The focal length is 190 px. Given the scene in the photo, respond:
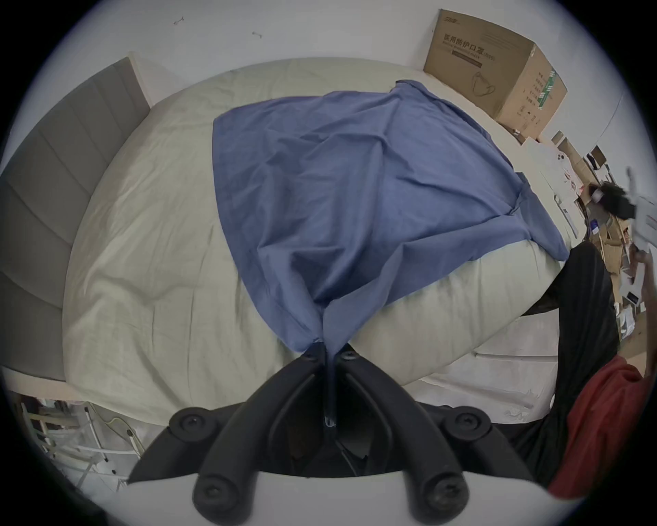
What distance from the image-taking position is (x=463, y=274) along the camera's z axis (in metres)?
0.19

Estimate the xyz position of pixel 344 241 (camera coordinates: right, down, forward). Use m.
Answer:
(0.016, -0.022, 0.189)

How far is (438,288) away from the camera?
181mm

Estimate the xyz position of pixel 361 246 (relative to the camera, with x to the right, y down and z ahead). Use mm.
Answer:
(32, -17, 183)

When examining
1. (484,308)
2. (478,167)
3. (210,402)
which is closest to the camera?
(210,402)

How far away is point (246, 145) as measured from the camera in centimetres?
25.3

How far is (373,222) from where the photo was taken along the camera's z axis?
0.20 meters

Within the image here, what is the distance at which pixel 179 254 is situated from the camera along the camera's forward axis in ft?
0.59

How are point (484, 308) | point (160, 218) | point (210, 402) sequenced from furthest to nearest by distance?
point (160, 218) → point (484, 308) → point (210, 402)

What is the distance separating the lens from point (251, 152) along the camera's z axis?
0.24m

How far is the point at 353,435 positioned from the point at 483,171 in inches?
17.49

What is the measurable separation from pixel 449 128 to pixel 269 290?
501 millimetres

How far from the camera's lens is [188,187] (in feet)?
0.72

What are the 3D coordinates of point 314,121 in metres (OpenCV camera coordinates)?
(-0.025, -0.250, 0.281)

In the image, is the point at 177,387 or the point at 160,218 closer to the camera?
the point at 177,387

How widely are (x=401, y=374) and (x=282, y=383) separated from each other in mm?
131

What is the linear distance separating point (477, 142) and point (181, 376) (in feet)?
2.23

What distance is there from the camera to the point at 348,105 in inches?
12.36

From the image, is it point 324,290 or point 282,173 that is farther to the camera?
point 282,173

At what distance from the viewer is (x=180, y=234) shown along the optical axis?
0.19m

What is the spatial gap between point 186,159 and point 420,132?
0.43m

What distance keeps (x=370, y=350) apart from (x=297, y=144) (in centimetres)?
28.0

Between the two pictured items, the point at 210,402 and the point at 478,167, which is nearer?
the point at 210,402
